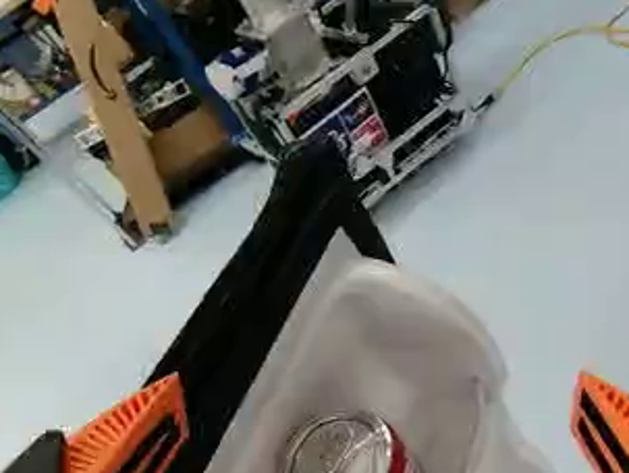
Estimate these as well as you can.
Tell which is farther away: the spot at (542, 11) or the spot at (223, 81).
the spot at (542, 11)
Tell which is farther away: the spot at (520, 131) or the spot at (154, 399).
the spot at (520, 131)
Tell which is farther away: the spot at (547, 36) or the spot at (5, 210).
the spot at (5, 210)
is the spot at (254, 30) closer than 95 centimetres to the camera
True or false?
false
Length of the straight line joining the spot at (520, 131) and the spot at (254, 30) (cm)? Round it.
85 centimetres
